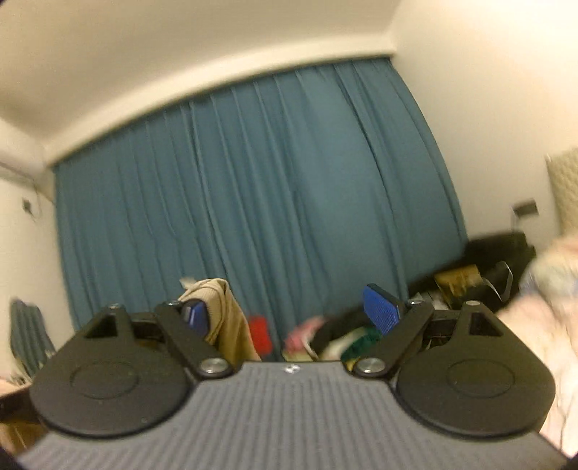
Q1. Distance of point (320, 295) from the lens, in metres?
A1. 1.718 metres

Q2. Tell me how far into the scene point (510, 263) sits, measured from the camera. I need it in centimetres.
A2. 105.9 centimetres

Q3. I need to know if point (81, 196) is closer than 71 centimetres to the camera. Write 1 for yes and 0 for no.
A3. 0

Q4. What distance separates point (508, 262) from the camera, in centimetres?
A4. 109.7 centimetres

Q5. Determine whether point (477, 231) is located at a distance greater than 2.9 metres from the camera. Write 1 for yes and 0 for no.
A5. 0

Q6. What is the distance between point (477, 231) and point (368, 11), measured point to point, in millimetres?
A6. 1835 millimetres

